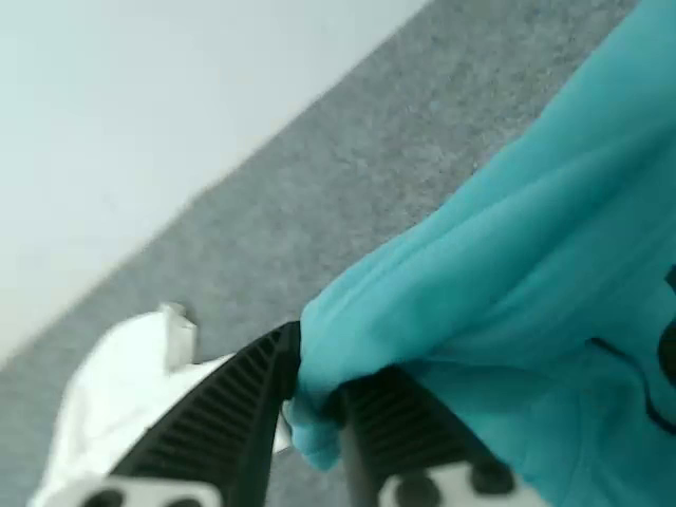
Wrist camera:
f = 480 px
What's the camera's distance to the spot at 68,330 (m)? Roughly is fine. 0.44 m
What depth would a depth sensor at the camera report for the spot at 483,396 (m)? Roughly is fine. 0.15 m
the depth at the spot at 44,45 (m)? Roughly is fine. 0.31 m
